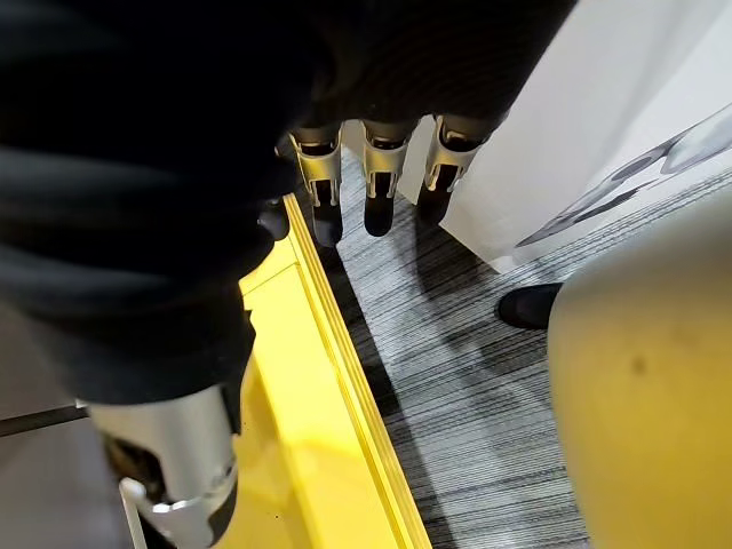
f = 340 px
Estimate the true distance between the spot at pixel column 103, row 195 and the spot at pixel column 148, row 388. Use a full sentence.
From the spot at pixel column 103, row 195 to the spot at pixel column 148, row 388 it is 1.3 inches.

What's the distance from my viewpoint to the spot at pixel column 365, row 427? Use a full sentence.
From the look of it, the spot at pixel column 365, row 427 is 18.0 inches from the camera.

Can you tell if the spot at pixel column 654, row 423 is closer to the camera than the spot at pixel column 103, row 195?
No

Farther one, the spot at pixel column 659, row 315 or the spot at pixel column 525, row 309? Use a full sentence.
Depth comparison of the spot at pixel column 659, row 315 and the spot at pixel column 525, row 309: the farther is the spot at pixel column 525, row 309.

